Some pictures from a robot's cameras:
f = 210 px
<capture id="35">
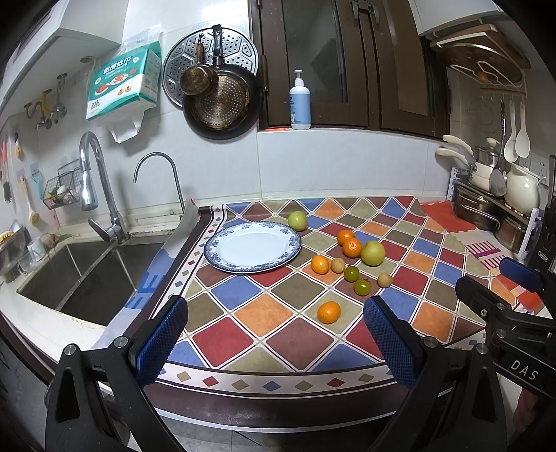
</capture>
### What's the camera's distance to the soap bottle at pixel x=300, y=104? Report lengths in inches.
About 20.4 inches.

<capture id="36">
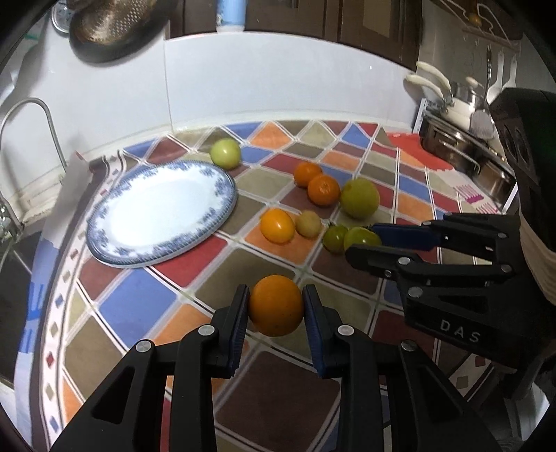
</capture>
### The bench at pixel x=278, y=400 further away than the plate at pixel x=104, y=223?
No.

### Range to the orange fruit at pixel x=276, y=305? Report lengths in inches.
About 4.1 inches.

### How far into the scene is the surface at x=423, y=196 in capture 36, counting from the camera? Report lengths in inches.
About 12.3 inches.

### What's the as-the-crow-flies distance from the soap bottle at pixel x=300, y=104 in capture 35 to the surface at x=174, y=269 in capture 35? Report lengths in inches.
About 21.2 inches.

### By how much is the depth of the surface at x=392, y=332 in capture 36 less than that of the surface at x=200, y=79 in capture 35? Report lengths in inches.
9.3 inches.

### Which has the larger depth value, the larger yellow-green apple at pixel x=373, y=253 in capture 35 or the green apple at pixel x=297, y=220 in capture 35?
The green apple.

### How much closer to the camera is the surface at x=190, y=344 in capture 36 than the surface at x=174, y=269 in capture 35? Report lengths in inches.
14.3 inches.

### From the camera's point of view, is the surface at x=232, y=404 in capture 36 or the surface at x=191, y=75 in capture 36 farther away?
The surface at x=191, y=75 in capture 36.

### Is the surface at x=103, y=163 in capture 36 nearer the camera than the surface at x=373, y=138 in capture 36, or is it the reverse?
The surface at x=103, y=163 in capture 36.

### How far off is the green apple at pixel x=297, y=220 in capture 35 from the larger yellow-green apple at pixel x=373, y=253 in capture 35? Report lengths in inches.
About 8.2 inches.

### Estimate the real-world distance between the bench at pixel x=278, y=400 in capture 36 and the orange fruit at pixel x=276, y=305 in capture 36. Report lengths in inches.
About 3.1 inches.

